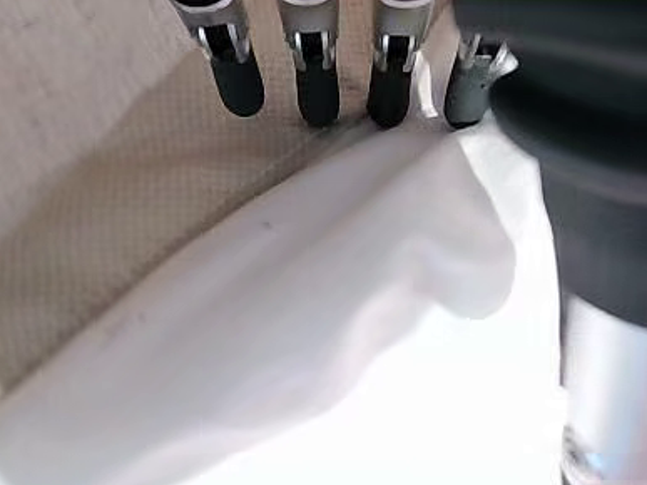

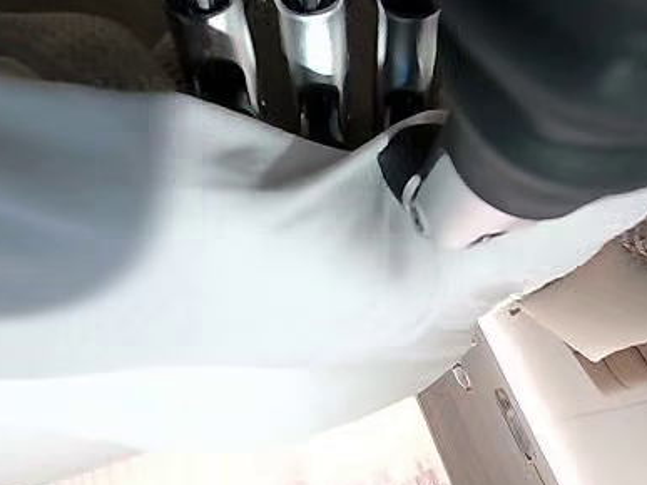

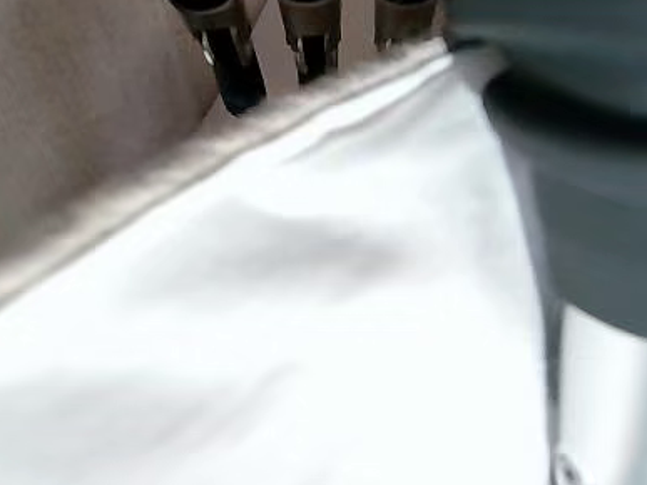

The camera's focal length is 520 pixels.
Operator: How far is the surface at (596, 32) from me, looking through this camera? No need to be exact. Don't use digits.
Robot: sixty-one millimetres
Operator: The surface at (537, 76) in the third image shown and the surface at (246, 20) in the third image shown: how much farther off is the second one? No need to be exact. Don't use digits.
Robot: forty millimetres
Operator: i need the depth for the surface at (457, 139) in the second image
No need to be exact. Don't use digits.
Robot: one hundred millimetres
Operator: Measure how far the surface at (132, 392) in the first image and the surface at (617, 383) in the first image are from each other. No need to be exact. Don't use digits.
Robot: one hundred thirty-four millimetres
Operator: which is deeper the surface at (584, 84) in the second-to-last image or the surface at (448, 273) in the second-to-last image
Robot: the surface at (448, 273) in the second-to-last image
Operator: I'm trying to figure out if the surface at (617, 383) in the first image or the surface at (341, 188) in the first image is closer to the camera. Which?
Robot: the surface at (617, 383) in the first image
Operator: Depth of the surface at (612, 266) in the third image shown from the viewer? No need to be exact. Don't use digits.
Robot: seventy-nine millimetres
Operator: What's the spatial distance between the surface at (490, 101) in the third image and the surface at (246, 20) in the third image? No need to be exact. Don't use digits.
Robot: fifty-nine millimetres
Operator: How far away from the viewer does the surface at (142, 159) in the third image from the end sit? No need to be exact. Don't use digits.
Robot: one hundred sixty-six millimetres
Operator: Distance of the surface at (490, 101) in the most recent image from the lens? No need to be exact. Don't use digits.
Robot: eighty-one millimetres
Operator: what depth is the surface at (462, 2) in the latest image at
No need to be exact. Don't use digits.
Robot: seventy-one millimetres
